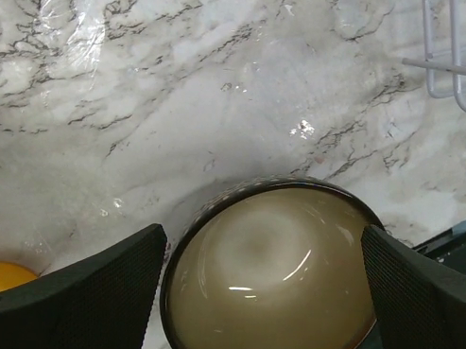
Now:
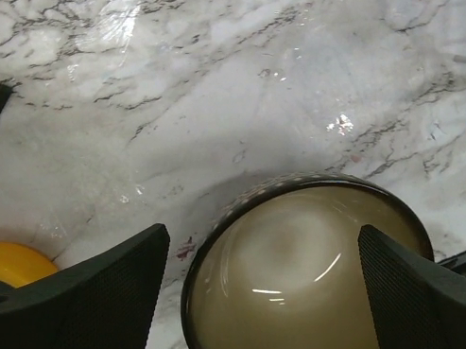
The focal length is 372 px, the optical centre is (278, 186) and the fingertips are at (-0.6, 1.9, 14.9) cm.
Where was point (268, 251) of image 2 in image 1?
[242, 251]
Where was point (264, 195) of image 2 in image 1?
[228, 200]
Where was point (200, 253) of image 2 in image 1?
[174, 258]
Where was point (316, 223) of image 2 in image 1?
[286, 223]
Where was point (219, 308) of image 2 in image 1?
[198, 308]
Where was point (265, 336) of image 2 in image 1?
[243, 331]
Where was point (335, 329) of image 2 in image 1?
[309, 320]
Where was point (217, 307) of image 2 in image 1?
[196, 307]
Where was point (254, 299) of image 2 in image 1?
[231, 296]
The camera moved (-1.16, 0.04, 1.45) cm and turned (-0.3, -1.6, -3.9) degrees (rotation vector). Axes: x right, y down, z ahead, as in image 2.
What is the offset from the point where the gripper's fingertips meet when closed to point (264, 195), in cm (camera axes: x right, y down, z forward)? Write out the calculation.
In image 1: (228, 200)
Lens distortion: small
With the camera's turn undone = (228, 200) rotated by (0.3, 1.6, 3.9) degrees = (238, 195)
Parallax in x = 238 - 264 = -26 px
Pixels from centre = 238 - 278 = -40 px
Depth = (focal length × move right - pixels from centre × move ahead) / parallax = (372 × (-1.16) - (-40) × 1.45) / (-26) = (-431.52 - (-58)) / (-26) = -373.52 / (-26) = 14.4 cm
Right of the camera = (x - centre x) × depth / focal length = (264 - 278) × 14.4 / 372 = -0.5 cm
Down from the camera = (y - centre y) × depth / focal length = (195 - 186) × 14.4 / 372 = 0.3 cm
Offset = (right, down, depth) - fingertips = (-0.5, 0.3, 14.4) - (-0.6, 1.9, 14.9) = (0.1, -1.6, -0.5) cm
Between the fingers? maybe
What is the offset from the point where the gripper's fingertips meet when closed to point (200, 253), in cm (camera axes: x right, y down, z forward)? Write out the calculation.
In image 1: (174, 258)
Lens distortion: small, but there's too little parallax to triangulate reliably
Depth ≈ 14.0 cm
Right of the camera = (x - centre x) × depth / focal length = (200 - 278) × 14.0 / 372 = -2.9 cm
Down from the camera = (y - centre y) × depth / focal length = (253 - 186) × 14.0 / 372 = 2.5 cm
Offset = (right, down, depth) - fingertips = (-2.9, 2.5, 14.0) - (-0.6, 1.9, 14.9) = (-2.3, 0.6, -0.9) cm
Between the fingers? maybe
